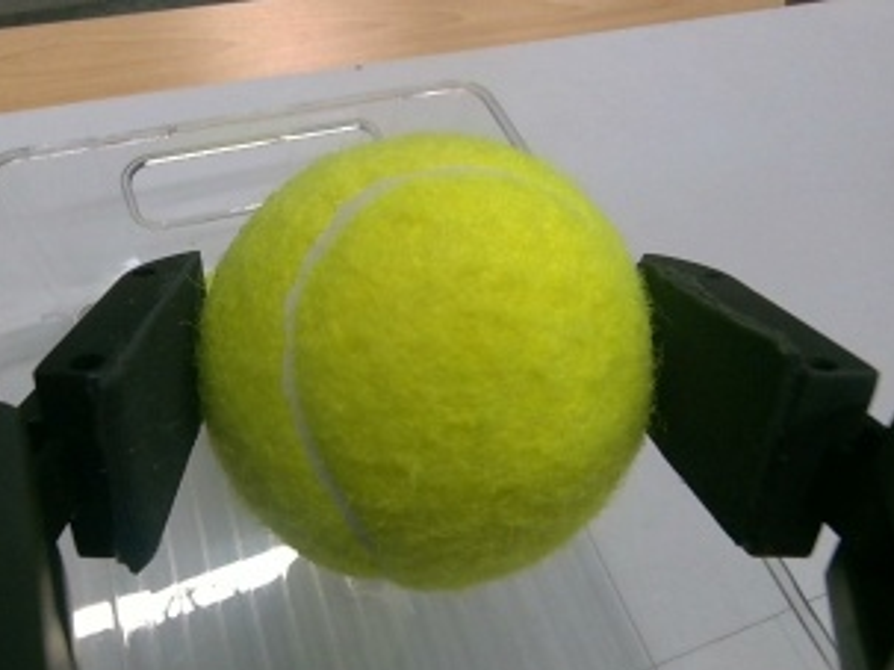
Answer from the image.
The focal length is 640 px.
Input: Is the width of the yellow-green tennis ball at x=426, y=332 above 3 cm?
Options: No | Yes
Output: Yes
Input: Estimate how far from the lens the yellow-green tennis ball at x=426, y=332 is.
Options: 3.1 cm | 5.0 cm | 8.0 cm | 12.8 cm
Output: 8.0 cm
